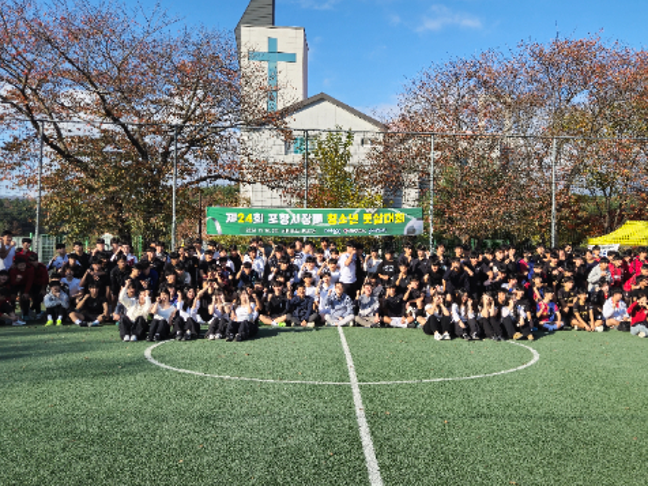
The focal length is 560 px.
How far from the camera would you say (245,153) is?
15.5 m

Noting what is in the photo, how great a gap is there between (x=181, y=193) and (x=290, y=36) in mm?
25435

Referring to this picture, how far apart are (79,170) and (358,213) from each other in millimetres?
7958

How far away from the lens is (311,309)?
11535mm

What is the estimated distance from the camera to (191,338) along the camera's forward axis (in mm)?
9718

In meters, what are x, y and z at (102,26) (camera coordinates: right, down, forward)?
(-6.29, -6.22, 16.86)

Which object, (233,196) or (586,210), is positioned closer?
(233,196)

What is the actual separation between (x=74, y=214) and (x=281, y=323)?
712cm

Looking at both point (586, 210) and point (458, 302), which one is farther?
point (586, 210)

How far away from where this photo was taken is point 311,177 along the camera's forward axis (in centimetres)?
1354

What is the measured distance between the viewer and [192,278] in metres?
12.3

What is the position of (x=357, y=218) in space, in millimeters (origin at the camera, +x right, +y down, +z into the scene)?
(797, -572, 13039)

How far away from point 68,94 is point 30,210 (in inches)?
212

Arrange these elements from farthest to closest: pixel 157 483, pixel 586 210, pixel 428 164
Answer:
pixel 586 210 → pixel 428 164 → pixel 157 483

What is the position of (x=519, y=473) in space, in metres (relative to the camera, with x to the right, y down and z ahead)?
(1.39, 1.64, 3.86)

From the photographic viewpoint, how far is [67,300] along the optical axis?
11625 millimetres

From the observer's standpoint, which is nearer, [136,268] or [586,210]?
[136,268]

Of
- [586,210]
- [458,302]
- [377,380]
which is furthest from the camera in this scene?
[586,210]

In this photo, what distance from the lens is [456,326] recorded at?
997cm

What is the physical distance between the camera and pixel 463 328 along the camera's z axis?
390 inches

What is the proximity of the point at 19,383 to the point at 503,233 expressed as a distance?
1205 centimetres

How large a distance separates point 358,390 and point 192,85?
1341 cm

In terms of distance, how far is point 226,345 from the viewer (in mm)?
9131
